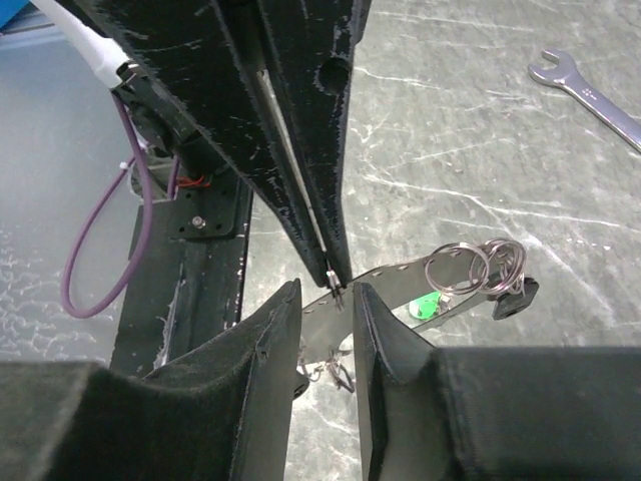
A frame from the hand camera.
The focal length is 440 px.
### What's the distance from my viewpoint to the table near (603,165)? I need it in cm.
I'd say 38.4 cm.

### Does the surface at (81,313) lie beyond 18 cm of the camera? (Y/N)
Y

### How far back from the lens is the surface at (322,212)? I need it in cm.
Close to 12.8 cm.

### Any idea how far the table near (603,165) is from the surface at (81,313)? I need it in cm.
It comes to 49.3 cm.

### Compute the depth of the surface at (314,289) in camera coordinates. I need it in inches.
Approximately 15.6 in.

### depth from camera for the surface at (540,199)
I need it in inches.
I'd say 15.1 in.

